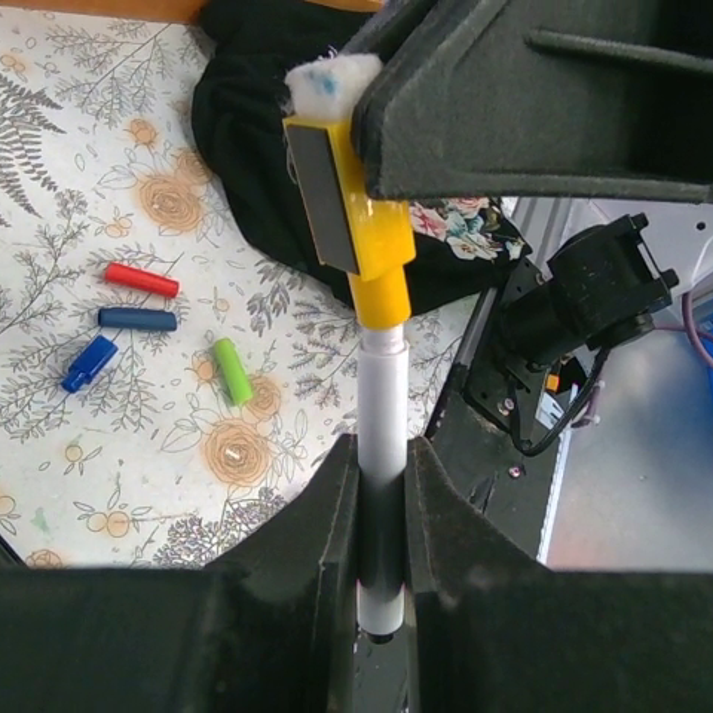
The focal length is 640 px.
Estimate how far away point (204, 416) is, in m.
0.369
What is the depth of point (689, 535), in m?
0.623
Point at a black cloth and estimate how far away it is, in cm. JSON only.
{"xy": [271, 33], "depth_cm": 48.0}
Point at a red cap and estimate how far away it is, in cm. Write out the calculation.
Position in the image: (125, 275)
Opposite edges: (105, 270), (178, 290)
Size in the image = sqrt((178 - 105)**2 + (290 - 270)**2) = 76 px
Physical size ~ 4.1 cm
Distance = focal length * physical size / size in the image = 640 * 4.1 / 76 = 34.5 cm
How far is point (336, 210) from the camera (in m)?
0.093
